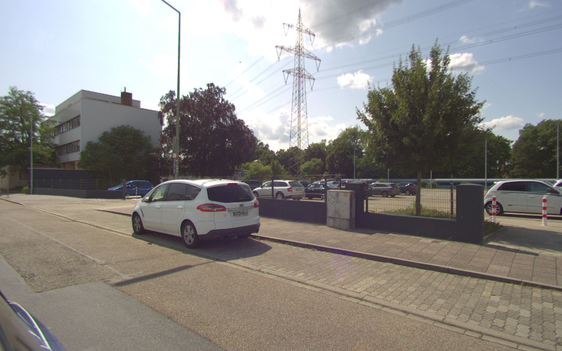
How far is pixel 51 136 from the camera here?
175 ft

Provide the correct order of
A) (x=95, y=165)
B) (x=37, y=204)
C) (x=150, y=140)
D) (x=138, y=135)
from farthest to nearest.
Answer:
1. (x=150, y=140)
2. (x=138, y=135)
3. (x=95, y=165)
4. (x=37, y=204)

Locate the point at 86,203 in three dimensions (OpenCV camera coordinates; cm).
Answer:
(-1393, 194, 2179)

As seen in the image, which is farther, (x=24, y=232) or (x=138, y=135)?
(x=138, y=135)

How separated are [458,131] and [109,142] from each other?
4220 cm

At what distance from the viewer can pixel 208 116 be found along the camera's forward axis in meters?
39.7

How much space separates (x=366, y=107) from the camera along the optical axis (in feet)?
38.4

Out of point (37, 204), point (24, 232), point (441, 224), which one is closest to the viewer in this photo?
point (441, 224)

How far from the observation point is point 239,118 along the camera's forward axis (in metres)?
42.5

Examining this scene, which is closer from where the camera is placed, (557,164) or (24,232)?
(24,232)

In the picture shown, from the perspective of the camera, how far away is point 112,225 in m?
11.0

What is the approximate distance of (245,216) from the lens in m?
7.33

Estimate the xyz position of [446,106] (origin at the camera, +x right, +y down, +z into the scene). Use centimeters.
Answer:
(474, -193, 880)

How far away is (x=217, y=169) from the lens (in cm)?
4448

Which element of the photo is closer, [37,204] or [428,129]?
[428,129]

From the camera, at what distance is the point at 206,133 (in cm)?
3911

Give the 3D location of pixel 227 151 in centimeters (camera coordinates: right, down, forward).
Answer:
(-703, -307, 4036)

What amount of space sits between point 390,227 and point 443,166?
13.1 ft

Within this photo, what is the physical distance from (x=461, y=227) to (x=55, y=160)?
51955mm

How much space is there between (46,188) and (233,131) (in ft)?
69.3

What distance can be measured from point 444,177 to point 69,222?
75.0 meters

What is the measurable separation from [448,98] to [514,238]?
4447 mm

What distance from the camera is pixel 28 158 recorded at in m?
40.9
